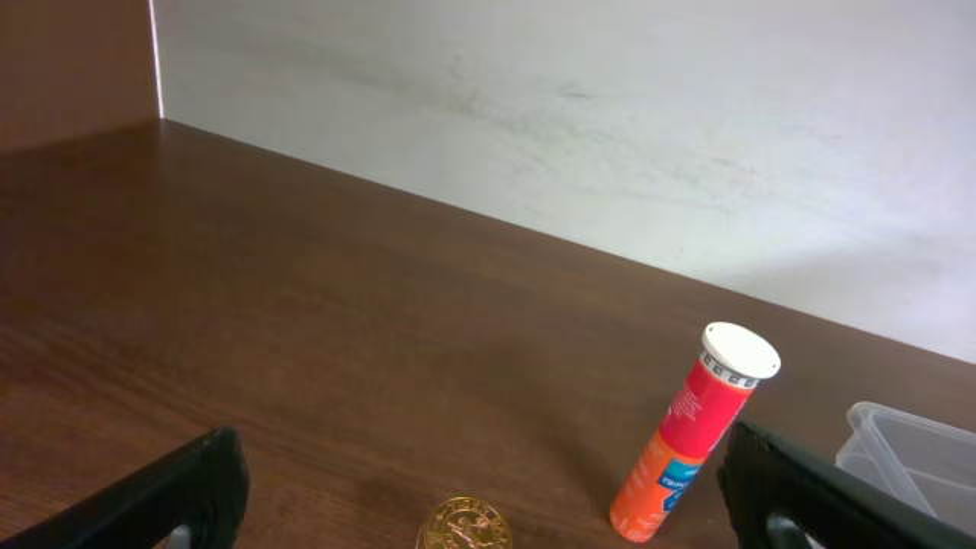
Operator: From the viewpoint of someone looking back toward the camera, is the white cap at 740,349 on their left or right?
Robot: left
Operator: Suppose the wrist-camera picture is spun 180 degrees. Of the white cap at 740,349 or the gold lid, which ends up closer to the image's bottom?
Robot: the white cap
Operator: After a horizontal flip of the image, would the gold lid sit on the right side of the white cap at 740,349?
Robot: yes
